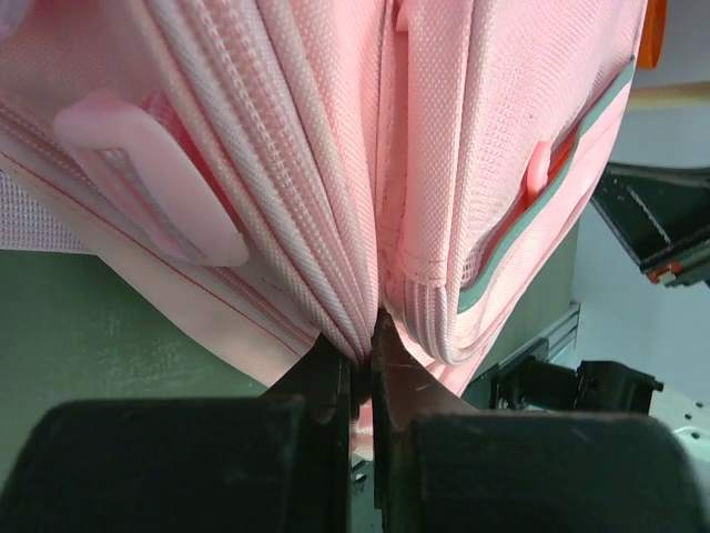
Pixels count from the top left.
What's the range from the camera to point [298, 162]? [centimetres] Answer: approximately 8.9 cm
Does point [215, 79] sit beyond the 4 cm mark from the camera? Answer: yep
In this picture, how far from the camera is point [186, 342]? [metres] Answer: approximately 0.215 m
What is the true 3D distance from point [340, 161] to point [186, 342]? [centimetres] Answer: approximately 15.5 cm
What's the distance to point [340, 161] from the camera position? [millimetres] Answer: approximately 95 mm
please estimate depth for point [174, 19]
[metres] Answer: approximately 0.073 m
